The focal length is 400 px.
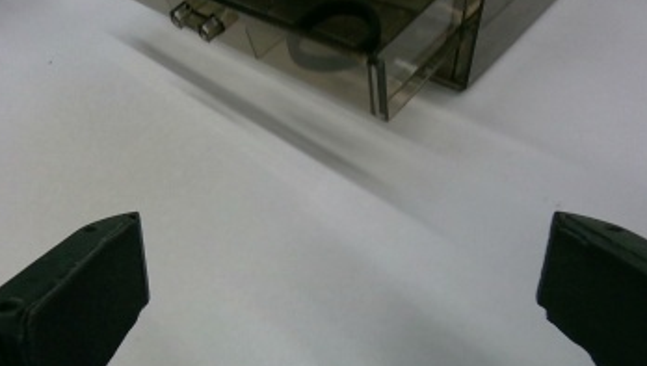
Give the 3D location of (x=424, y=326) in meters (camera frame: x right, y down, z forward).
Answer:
(0.037, 0.052, 0.146)

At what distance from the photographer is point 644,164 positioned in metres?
0.177

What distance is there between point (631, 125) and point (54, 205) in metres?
0.284

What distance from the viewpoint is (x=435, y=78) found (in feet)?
0.726

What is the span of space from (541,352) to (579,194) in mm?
71

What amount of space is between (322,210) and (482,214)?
0.068m

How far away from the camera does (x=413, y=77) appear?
16.7 cm

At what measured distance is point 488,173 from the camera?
184mm

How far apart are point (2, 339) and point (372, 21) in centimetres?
23.8

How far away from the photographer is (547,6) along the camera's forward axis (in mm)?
244

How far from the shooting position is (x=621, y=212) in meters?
0.164

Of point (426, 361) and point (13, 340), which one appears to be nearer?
point (13, 340)

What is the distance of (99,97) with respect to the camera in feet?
0.844

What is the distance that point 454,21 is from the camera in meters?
0.176

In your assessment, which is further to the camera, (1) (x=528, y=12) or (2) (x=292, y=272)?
(1) (x=528, y=12)

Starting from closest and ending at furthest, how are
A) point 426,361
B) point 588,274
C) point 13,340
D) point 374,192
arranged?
point 13,340 → point 588,274 → point 426,361 → point 374,192

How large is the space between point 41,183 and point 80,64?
112 millimetres

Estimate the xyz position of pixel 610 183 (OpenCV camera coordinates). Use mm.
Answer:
(119, 0, 173)

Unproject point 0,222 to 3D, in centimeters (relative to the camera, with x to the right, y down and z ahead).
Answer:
(-17.0, 2.0, 20.2)

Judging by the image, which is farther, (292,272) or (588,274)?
(292,272)

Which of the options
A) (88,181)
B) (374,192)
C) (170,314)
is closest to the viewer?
(170,314)

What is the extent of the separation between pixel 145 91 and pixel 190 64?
35mm

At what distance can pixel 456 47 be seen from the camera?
0.191m
